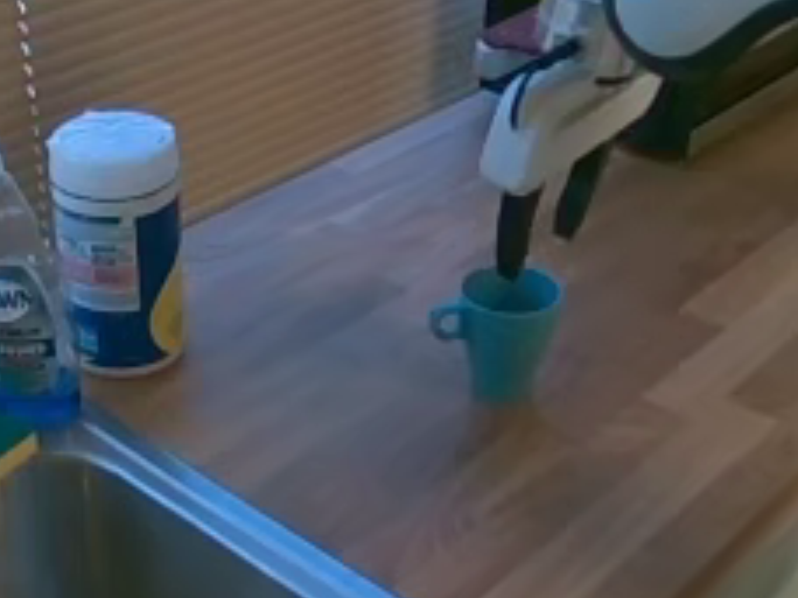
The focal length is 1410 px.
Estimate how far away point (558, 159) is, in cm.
97.0
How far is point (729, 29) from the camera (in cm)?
77.5
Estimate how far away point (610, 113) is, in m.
1.007
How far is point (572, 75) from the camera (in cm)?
93.5
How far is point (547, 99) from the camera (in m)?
0.913
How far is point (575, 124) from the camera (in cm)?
96.5
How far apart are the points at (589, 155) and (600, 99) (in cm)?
7.9
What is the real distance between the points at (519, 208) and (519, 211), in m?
0.003
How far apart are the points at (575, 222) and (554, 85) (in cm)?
19.5
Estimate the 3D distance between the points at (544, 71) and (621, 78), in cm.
7.1
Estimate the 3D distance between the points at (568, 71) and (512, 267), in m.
0.162
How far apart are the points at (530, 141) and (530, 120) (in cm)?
1.4
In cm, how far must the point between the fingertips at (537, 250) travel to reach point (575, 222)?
4.2
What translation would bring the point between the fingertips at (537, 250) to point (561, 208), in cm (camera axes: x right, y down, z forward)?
2.3, -3.3, 1.8
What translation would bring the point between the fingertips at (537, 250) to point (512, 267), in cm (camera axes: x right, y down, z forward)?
-2.7, 1.4, -4.1
